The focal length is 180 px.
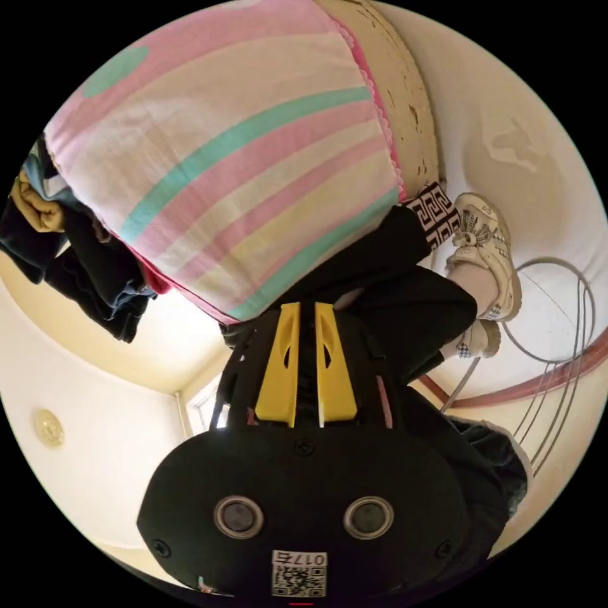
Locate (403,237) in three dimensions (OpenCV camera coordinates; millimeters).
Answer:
(155, -112, 232)

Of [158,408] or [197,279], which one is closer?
[197,279]

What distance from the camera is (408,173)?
0.22 metres

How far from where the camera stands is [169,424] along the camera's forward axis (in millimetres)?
2180

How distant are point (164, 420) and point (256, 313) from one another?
358.8cm

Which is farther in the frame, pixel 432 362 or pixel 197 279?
pixel 432 362

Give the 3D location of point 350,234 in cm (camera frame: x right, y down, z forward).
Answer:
(7.0, -10.9, 23.7)

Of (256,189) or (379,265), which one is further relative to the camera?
(379,265)

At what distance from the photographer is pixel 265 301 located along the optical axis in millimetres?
240

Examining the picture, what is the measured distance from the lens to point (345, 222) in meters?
0.22

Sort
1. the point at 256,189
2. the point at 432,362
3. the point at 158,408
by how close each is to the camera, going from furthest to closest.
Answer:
the point at 158,408, the point at 432,362, the point at 256,189

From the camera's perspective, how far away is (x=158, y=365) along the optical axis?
223.1cm

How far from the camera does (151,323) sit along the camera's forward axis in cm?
184.4

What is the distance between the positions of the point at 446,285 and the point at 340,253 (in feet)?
0.62

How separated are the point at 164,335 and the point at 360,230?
2807 millimetres

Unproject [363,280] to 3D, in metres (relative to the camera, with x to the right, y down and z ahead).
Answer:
(0.093, -0.045, 0.254)

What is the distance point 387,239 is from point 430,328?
160 millimetres

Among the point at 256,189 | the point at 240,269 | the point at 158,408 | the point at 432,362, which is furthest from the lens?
the point at 158,408

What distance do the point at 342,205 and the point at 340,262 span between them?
0.258 feet

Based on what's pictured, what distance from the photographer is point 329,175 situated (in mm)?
160

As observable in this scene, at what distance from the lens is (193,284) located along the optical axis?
172 mm

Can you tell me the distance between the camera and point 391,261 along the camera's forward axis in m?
0.24

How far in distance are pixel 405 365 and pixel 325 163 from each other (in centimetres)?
30.3
